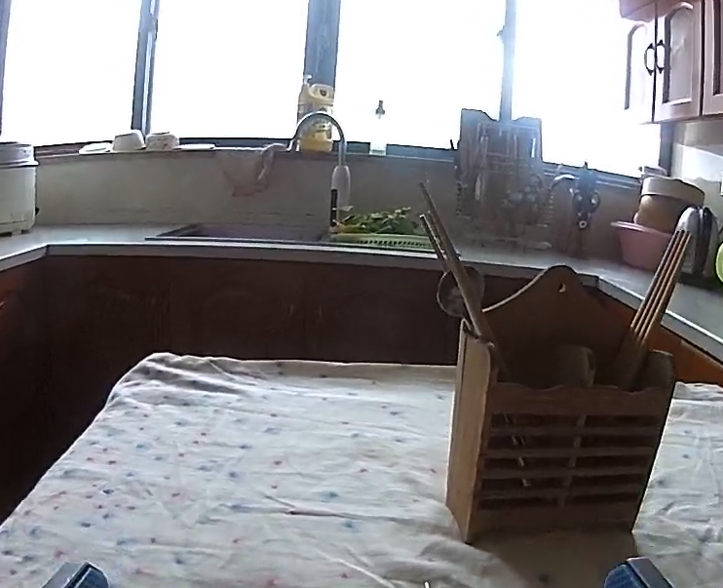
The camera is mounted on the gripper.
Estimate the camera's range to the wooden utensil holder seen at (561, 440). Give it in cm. Looks like 37.4 centimetres.
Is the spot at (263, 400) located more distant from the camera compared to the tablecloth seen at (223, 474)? Yes
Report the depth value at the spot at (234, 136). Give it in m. About 2.102 metres.
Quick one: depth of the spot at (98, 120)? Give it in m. Looks like 2.105 metres.
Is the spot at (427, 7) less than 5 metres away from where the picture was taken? Yes
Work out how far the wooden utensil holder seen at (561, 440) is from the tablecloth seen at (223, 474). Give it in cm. Just about 25.6 centimetres.
